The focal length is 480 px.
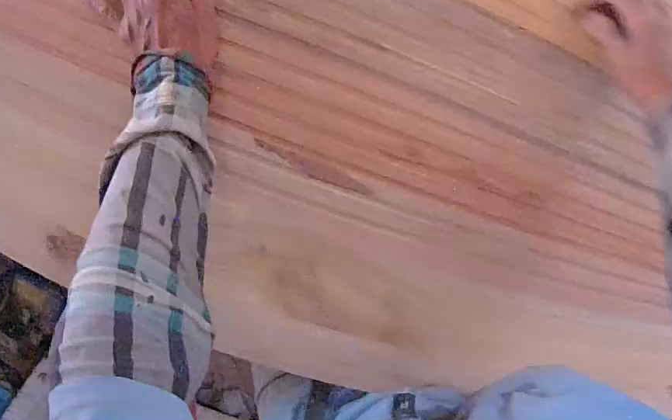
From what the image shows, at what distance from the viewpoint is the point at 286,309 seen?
1.657ft

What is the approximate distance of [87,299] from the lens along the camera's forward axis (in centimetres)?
27.6

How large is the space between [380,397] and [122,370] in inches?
12.81

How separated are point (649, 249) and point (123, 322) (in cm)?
55.3

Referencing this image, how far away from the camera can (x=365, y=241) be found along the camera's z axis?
479mm

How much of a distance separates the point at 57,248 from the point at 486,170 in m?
0.468

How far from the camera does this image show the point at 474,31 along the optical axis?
418 millimetres

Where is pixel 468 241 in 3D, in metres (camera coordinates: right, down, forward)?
(0.135, 0.034, 0.481)

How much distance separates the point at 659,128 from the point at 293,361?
0.451 meters

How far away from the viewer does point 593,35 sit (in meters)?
0.412

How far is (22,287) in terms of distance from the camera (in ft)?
1.472

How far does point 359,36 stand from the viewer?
0.415 metres

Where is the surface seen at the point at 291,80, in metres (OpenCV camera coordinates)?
(-0.042, -0.118, 0.427)

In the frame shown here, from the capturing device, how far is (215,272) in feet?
1.635

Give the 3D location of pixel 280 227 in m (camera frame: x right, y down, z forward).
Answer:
(-0.056, 0.018, 0.476)

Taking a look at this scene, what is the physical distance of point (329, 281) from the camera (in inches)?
19.42
